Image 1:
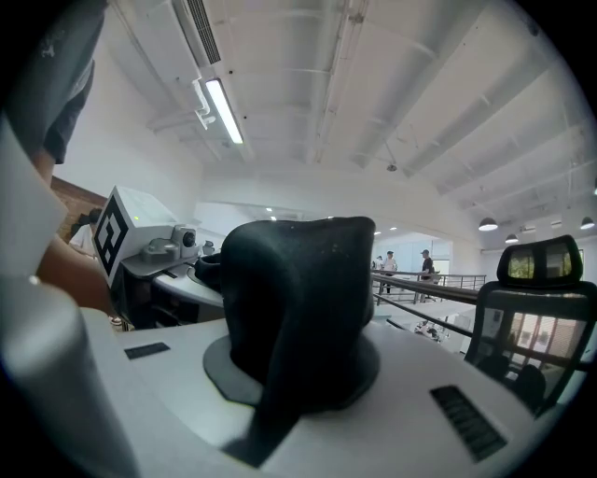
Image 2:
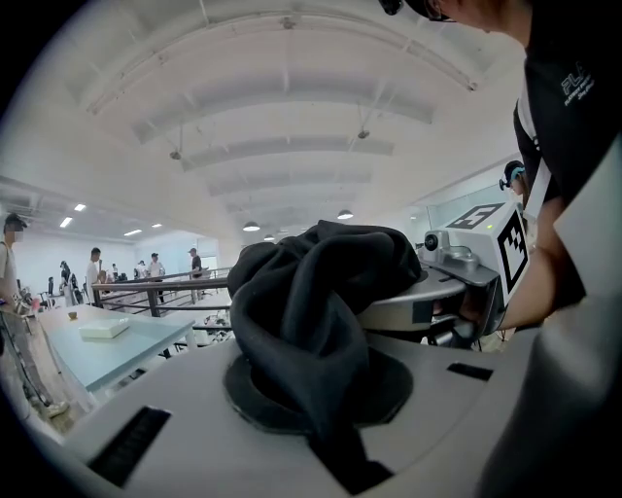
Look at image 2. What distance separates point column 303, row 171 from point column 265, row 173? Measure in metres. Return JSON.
{"value_m": 1.17}

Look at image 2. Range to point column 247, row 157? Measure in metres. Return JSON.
{"value_m": 3.26}

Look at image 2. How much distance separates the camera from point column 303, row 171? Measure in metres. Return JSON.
{"value_m": 4.25}

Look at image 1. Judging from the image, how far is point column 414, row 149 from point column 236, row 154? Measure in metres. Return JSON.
{"value_m": 4.36}

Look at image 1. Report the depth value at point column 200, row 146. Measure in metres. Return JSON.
{"value_m": 2.58}

